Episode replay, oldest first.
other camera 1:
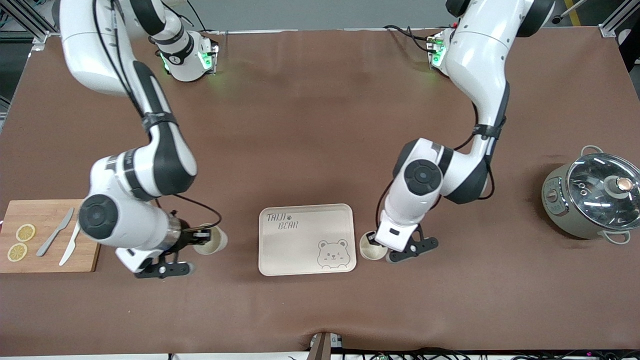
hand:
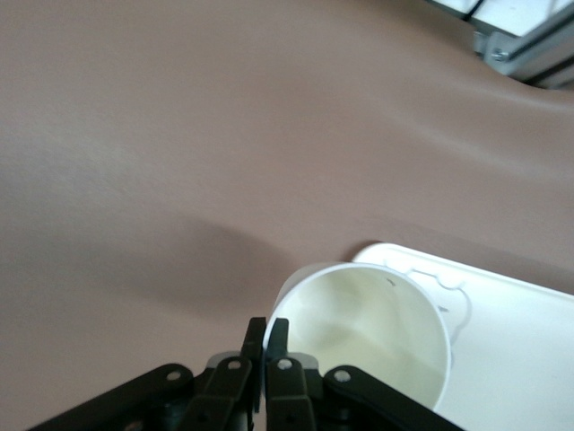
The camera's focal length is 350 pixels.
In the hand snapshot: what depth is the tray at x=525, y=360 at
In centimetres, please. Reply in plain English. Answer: That's 31.3 cm.
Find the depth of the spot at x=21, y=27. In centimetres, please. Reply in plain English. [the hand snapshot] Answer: 27.8 cm from the camera.
